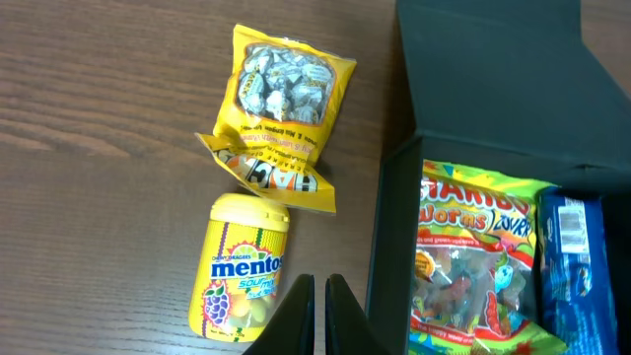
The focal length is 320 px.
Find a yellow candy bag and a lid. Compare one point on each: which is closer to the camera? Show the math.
Yellow candy bag: pixel (288, 82), depth ≈ 25.5 cm
Lid: pixel (246, 210), depth ≈ 21.1 cm
Compare the depths: 21.1 < 25.5
Closer: lid
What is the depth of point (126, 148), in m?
0.27
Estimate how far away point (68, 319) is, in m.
0.24
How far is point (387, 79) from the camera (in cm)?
30.1
